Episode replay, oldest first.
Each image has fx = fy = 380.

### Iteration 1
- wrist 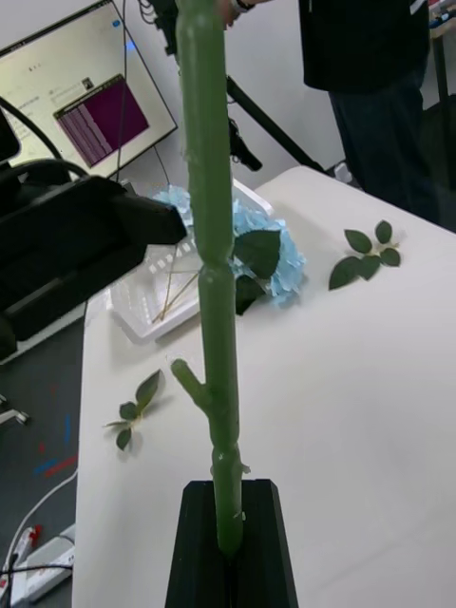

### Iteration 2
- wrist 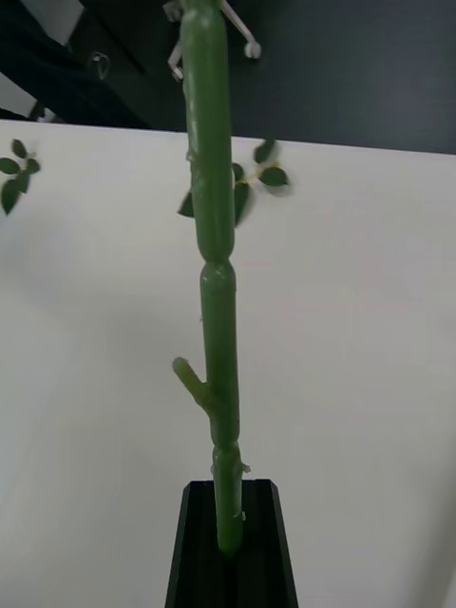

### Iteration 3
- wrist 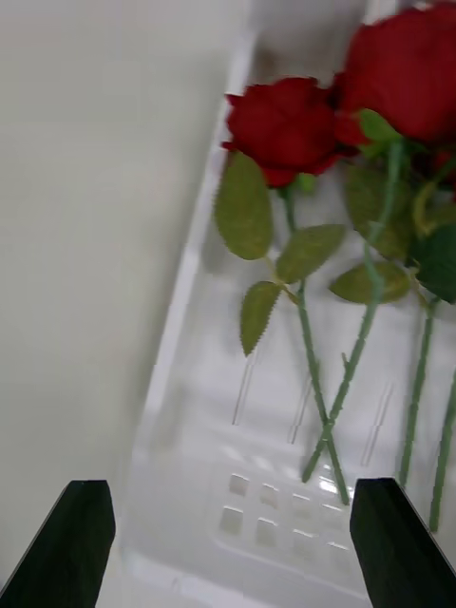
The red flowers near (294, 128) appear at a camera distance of 218 millimeters.
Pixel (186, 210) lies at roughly 310 millimeters from the camera.
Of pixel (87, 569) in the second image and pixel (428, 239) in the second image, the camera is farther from pixel (87, 569) in the second image.
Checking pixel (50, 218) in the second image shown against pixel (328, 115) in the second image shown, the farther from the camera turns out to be pixel (328, 115) in the second image shown.
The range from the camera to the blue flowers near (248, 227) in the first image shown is 666 millimeters.
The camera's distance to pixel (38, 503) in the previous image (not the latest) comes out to 500 millimeters.
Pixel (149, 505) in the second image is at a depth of 418 millimeters.
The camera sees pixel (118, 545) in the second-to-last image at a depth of 424 millimeters.
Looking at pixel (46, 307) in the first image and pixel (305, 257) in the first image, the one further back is pixel (305, 257) in the first image.
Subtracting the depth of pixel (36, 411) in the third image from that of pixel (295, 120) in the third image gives -126 millimeters.
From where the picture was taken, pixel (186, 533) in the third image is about 234 millimeters away.
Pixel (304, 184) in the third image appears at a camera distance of 238 millimeters.
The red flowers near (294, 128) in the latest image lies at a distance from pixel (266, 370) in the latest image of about 174 millimeters.
